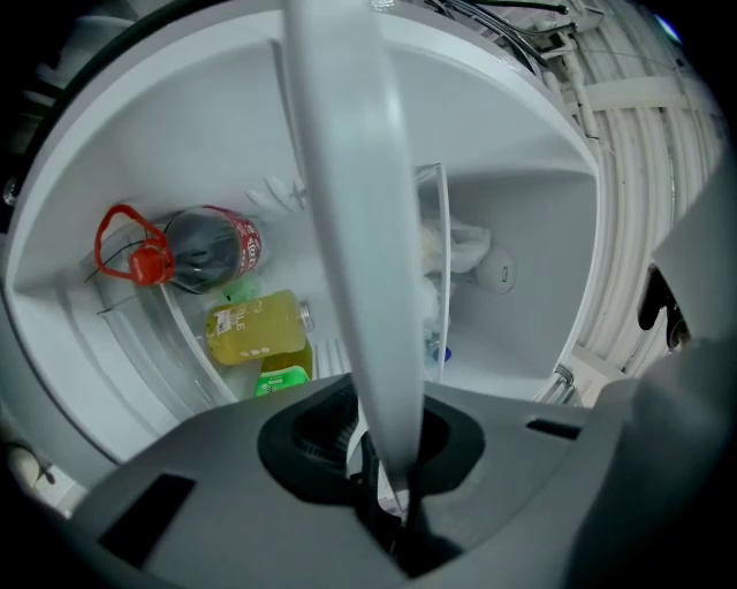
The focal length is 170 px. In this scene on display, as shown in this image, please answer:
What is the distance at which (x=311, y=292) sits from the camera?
0.488 metres

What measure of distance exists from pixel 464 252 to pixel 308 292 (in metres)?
0.418

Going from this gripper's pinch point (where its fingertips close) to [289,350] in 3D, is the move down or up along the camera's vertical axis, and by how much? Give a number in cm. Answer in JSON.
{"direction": "down", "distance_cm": 3.4}

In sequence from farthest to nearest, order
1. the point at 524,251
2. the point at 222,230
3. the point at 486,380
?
1. the point at 486,380
2. the point at 524,251
3. the point at 222,230

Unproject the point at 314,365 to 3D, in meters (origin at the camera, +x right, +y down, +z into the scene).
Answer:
(-0.154, 0.203, 0.464)

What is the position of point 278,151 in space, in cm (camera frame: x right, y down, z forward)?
(-7.8, -12.3, 11.4)

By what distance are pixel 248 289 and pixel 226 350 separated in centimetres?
16.4

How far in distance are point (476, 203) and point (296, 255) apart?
18.88 inches

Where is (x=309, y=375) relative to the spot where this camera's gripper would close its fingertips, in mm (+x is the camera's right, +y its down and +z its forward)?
(-143, 132, 252)

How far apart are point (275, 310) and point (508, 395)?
0.501 metres

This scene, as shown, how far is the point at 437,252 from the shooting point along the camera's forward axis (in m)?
0.348

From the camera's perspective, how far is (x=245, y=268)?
0.240 m

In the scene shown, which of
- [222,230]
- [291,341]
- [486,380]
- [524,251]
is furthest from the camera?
[486,380]

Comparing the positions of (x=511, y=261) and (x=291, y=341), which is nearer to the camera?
(x=291, y=341)

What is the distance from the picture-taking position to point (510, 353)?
1.169ft

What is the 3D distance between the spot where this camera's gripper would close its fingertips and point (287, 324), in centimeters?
18.4

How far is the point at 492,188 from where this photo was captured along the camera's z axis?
303 mm

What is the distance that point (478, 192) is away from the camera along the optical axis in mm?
338

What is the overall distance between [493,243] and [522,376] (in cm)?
33.4

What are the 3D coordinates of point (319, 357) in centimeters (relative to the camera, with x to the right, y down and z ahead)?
(-14.7, 18.8, 49.2)

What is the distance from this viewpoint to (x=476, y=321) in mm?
456

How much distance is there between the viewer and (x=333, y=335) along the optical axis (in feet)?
1.801

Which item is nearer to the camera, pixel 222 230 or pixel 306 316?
pixel 222 230

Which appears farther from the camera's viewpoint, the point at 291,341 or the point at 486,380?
the point at 486,380

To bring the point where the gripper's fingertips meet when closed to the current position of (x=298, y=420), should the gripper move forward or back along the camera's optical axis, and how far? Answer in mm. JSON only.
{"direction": "back", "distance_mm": 52}

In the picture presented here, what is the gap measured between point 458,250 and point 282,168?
1.173ft

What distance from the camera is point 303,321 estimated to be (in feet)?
0.848
